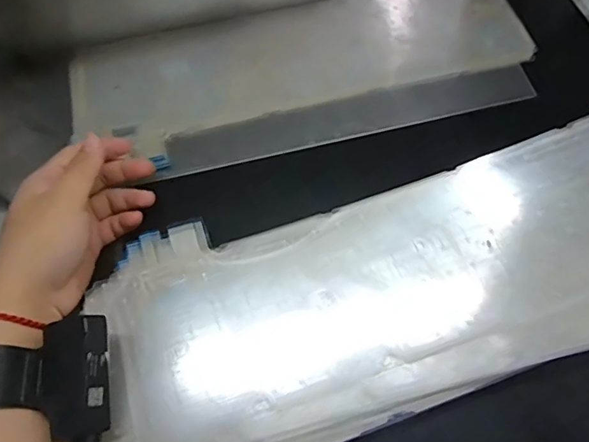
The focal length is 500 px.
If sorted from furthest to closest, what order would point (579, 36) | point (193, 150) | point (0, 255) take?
point (579, 36) > point (193, 150) > point (0, 255)

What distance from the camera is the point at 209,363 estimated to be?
1.102 feet

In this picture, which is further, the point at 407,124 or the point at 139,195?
the point at 407,124

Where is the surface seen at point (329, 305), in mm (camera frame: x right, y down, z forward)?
(25, 60, 352)

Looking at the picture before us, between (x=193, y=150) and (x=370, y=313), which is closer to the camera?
(x=370, y=313)

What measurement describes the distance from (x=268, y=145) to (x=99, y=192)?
0.484ft

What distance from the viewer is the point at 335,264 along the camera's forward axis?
364mm

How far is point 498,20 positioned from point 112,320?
1.499 feet

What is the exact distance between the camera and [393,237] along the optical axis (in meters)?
0.370

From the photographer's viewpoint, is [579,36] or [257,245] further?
[579,36]

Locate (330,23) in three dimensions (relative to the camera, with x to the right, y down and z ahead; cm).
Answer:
(3.5, -19.4, 49.7)

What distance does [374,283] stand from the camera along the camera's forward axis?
0.359m

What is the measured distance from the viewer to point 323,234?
0.374 meters

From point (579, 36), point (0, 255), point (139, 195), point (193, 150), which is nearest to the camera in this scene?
point (0, 255)

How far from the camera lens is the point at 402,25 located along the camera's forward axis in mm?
495

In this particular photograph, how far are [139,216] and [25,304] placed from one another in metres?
0.104

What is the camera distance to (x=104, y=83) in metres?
0.479

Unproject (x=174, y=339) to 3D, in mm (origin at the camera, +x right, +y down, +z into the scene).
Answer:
(-83, 83, 345)

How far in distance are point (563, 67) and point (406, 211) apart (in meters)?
0.232

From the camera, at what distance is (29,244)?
1.082 ft

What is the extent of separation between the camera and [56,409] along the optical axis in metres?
0.294

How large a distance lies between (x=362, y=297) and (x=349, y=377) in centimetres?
5.7

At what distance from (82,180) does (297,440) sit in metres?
0.228
